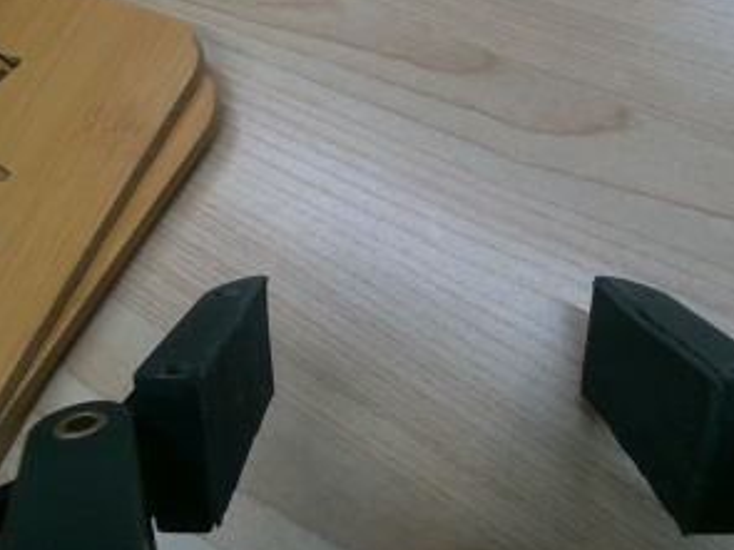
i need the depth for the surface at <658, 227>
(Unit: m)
0.112 m
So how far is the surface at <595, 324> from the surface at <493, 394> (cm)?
3.0 cm
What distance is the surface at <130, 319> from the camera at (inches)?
5.0 in
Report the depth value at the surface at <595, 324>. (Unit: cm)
8.7 cm
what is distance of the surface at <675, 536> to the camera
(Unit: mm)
96 mm
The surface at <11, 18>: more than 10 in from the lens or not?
No
